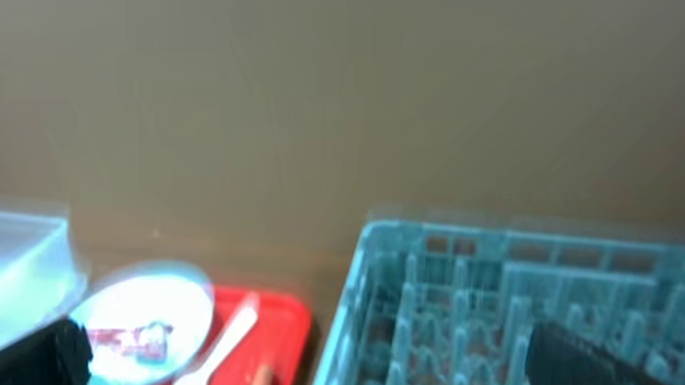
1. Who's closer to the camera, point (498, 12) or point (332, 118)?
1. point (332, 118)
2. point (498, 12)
2
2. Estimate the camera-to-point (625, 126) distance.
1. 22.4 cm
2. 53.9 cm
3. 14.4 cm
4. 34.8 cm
2
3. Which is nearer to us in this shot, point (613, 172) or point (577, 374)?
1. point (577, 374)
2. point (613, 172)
1
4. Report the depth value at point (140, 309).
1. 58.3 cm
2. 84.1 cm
1
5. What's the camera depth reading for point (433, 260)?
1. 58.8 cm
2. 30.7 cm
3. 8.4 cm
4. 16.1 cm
1
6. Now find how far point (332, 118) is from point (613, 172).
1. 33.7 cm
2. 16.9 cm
1
